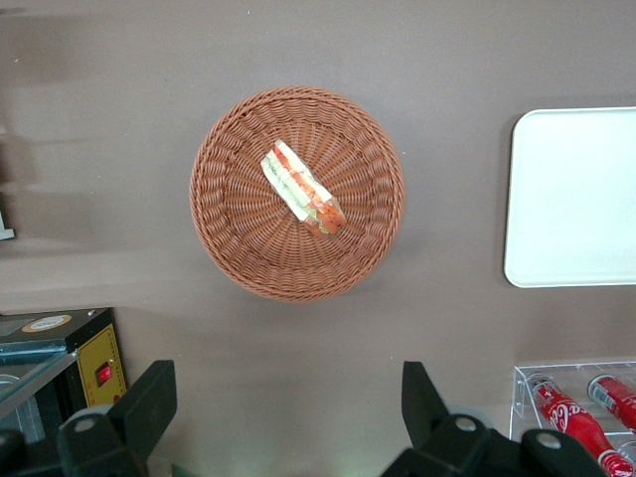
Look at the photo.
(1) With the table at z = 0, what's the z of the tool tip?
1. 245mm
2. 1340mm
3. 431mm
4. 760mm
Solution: 3.
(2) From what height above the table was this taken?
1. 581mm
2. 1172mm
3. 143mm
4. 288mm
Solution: 1.
